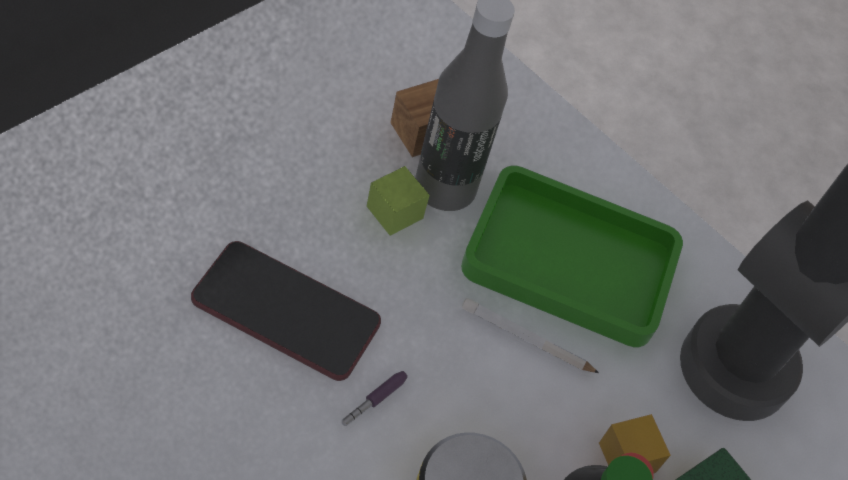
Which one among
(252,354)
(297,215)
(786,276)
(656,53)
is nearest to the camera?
(786,276)

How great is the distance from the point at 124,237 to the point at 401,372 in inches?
10.59

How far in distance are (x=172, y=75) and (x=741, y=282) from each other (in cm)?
57.5

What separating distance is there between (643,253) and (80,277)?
504 mm

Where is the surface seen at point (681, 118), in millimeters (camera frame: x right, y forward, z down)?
(547, 2371, -258)

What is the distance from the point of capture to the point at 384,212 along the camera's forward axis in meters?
0.997

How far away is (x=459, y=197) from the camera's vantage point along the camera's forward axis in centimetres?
102.0

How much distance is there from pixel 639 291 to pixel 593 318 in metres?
0.068

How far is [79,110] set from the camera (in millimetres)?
1036

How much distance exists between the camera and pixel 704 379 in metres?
0.940

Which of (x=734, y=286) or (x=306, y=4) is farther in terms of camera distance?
(x=306, y=4)

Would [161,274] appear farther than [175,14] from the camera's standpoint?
No

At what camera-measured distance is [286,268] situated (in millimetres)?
964

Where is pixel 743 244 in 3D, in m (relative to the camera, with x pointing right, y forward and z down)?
(0.632, 2.206, 0.009)

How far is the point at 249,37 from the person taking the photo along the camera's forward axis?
1.118 meters

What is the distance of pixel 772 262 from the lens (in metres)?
0.831

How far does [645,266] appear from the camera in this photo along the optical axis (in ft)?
3.381
